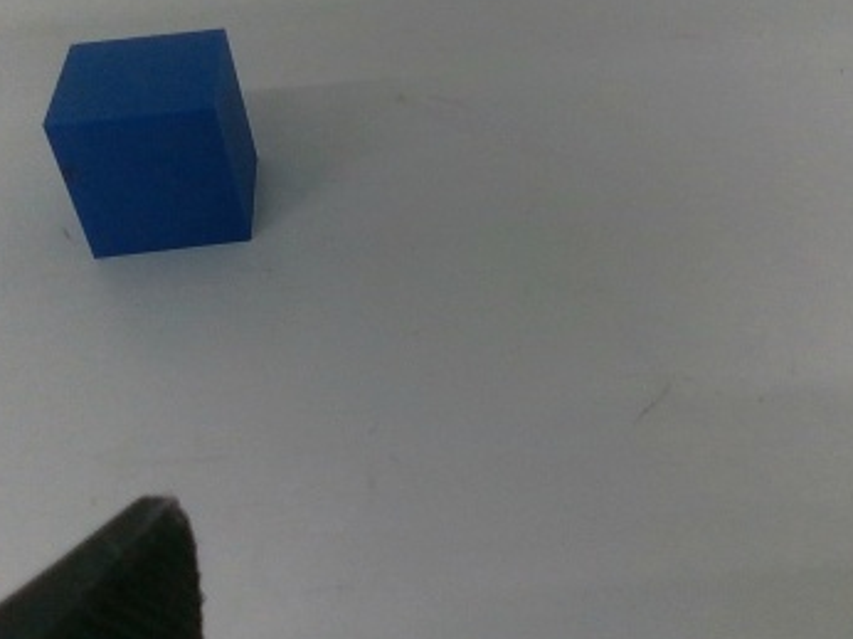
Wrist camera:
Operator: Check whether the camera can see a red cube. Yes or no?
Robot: No
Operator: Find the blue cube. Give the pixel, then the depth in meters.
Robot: [151, 139], 0.342 m
